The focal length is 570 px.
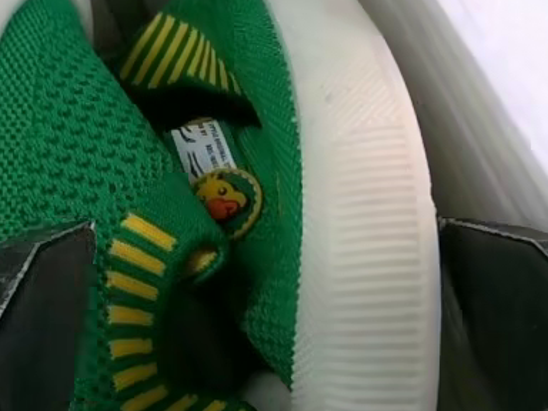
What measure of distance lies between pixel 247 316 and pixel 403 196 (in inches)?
1.59

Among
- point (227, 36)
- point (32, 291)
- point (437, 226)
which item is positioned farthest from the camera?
point (227, 36)

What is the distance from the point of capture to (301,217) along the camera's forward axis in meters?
0.100

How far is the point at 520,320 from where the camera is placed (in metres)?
0.079

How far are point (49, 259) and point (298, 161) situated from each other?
4.9cm

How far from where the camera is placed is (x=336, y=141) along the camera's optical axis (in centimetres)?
10.4

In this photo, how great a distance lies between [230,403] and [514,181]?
65 millimetres

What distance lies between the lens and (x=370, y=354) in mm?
87

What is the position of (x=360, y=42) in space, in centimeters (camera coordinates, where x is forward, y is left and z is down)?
(11.5, -1.7, -3.3)

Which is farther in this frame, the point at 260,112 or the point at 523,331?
the point at 260,112

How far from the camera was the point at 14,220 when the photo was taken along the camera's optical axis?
10.3cm

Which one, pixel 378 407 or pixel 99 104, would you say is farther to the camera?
pixel 99 104

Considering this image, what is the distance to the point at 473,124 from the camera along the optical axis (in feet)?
0.352

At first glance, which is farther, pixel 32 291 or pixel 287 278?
pixel 287 278

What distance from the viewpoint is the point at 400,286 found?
0.090 metres

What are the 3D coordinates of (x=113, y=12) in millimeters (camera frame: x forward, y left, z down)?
(176, 51, -61)

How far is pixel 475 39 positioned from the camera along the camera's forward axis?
0.110 m

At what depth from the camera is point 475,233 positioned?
89 mm

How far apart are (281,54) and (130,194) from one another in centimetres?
4.3

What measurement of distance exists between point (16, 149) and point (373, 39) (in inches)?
2.94

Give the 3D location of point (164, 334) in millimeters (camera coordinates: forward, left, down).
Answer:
(109, 22, 26)

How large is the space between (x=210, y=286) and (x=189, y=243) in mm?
12

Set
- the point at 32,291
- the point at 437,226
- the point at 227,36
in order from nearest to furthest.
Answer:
the point at 32,291, the point at 437,226, the point at 227,36
